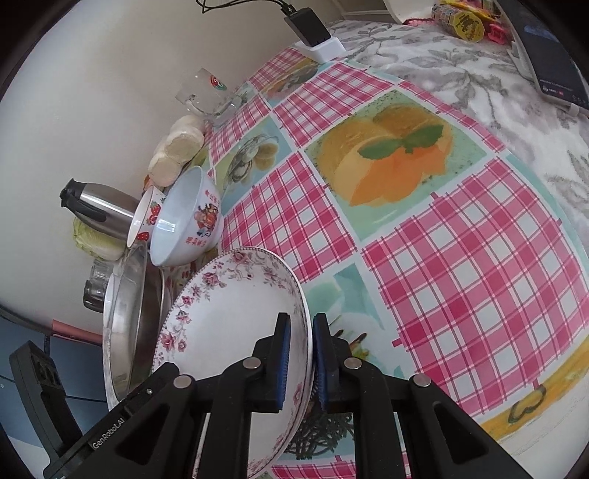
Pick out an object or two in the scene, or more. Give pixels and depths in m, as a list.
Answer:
- checked counter (460, 295): 0.094 m

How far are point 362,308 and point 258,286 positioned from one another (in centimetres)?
6.7

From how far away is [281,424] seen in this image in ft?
0.345

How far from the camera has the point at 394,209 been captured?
0.131 metres

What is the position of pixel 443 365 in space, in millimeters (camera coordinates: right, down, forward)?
(73, 54, 89)

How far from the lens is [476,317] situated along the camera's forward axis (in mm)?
86

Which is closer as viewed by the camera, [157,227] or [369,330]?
[369,330]

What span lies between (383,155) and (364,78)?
129mm

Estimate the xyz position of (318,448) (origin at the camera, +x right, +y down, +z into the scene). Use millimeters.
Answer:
(13, 119, 106)

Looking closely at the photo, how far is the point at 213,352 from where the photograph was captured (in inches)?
6.22

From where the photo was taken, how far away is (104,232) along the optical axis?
17.24 inches

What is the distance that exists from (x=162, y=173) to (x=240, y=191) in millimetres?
275

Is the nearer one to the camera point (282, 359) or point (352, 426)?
point (282, 359)

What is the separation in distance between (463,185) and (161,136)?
0.684 m

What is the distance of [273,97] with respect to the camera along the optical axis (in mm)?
268

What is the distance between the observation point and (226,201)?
0.819 feet

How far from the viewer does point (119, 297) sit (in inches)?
11.62

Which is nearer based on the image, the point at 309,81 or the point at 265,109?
the point at 309,81
